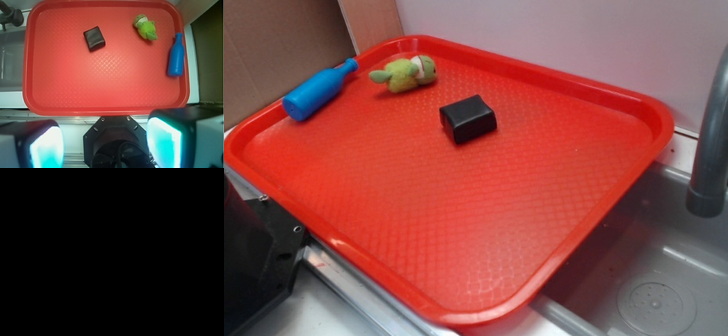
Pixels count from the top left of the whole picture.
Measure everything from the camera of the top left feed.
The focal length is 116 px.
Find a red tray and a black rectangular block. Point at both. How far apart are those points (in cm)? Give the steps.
Red tray: at (105, 108), depth: about 29.9 cm
Black rectangular block: at (94, 38), depth: about 29.9 cm
Offset across the image: about 18.6 cm
Depth offset = 29.9 - 29.9 = 0.0 cm
Total distance = sqrt(offset across the image^2 + depth offset^2) = sqrt(18.6^2 + 0.0^2) = 18.6 cm
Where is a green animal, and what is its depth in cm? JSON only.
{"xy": [145, 26], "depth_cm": 29.3}
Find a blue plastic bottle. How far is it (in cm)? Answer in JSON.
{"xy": [175, 56], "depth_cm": 29.4}
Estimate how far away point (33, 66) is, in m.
0.31
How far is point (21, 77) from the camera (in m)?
0.32
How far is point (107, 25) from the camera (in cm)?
32.2
